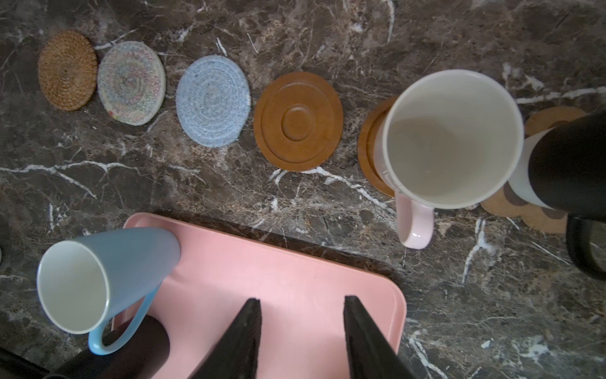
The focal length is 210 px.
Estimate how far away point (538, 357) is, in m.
0.23
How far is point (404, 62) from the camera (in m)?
0.24
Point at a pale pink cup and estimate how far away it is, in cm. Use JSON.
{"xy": [453, 108], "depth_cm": 16.1}
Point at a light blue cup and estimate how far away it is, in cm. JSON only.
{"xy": [83, 300], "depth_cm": 21.8}
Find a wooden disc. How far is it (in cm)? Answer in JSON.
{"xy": [297, 125], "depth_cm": 25.5}
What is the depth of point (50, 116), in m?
0.33
